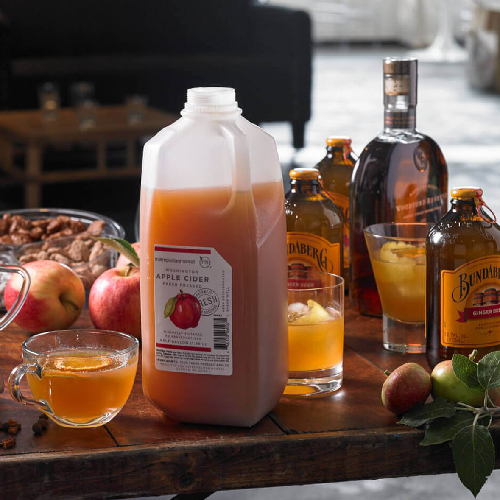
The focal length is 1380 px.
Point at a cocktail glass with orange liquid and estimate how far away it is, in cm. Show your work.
Position in the image: (400, 281)
Endpoints: (395, 222), (406, 352)
Size in the image = √((406 - 395)² + (352 - 222)²) = 130 px
True size ≈ 11.3 cm
Depth = focal length × true size / size in the image = 1380 × 11.3 / 130 = 120.0 cm
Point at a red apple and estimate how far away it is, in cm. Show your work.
Position in the image: (47, 296)
Endpoints: (5, 306), (84, 288)
Size in the image = √((84 - 5)² + (306 - 288)²) = 81 px
True size ≈ 7.4 cm
Depth = focal length × true size / size in the image = 1380 × 7.4 / 81 = 126.1 cm
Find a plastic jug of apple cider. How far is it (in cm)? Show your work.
Position in the image: (213, 265)
Endpoints: (211, 87), (216, 423)
Size in the image = √((216 - 211)² + (423 - 87)²) = 336 px
True size ≈ 24.7 cm
Depth = focal length × true size / size in the image = 1380 × 24.7 / 336 = 101.4 cm
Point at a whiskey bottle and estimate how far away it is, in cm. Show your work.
Position in the image: (393, 178)
Endpoints: (366, 314), (416, 62)
Size in the image = √((416 - 366)² + (314 - 62)²) = 257 px
True size ≈ 23.9 cm
Depth = focal length × true size / size in the image = 1380 × 23.9 / 257 = 128.3 cm
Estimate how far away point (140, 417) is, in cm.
105.4
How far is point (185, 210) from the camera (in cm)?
100.4
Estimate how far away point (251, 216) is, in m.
1.001
